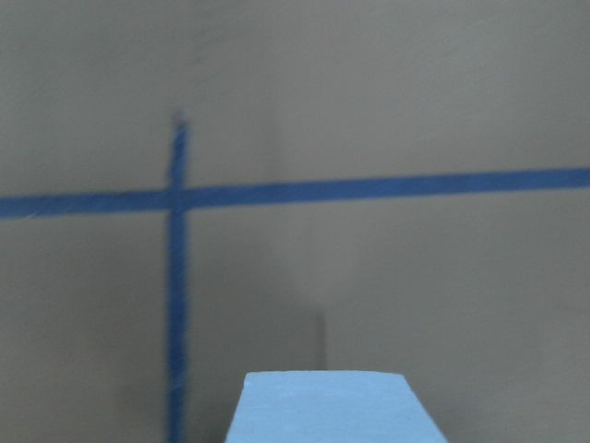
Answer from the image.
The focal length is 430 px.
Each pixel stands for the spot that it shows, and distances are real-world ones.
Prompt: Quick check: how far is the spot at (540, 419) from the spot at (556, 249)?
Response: 8.8 cm

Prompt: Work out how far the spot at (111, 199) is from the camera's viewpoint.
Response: 21.4 cm

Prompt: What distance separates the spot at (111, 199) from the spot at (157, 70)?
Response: 7.0 cm

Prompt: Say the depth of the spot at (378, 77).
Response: 22.6 cm

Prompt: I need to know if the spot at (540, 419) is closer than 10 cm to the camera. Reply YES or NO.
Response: NO

